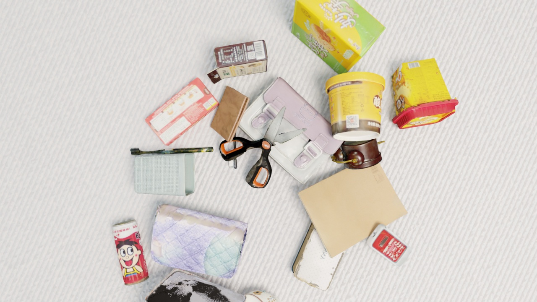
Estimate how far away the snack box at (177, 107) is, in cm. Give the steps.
Endpoints: (155, 133), (209, 90)
Physical span ~ 15.4 cm
Span in pixels = sqrt((209 - 155)**2 + (133 - 90)**2) = 69 px
Focal length ~ 380 px
Depth = focal length * physical span / span in pixels = 380 * 15.4 / 69 = 84.8 cm
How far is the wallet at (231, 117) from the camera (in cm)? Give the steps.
Endpoints: (238, 91), (220, 135)
Physical span ~ 10.1 cm
Span in pixels = sqrt((238 - 220)**2 + (135 - 91)**2) = 48 px
Depth = focal length * physical span / span in pixels = 380 * 10.1 / 48 = 80.0 cm
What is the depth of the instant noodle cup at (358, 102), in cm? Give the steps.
Endpoints: (355, 71), (355, 141)
Physical span ~ 14.0 cm
Span in pixels = 141 - 71 = 70 px
Depth = focal length * physical span / span in pixels = 380 * 14.0 / 70 = 76.0 cm
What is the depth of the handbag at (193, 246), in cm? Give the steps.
Endpoints: (152, 231), (241, 252)
Physical span ~ 19.6 cm
Span in pixels = sqrt((241 - 152)**2 + (252 - 231)**2) = 91 px
Depth = focal length * physical span / span in pixels = 380 * 19.6 / 91 = 81.8 cm
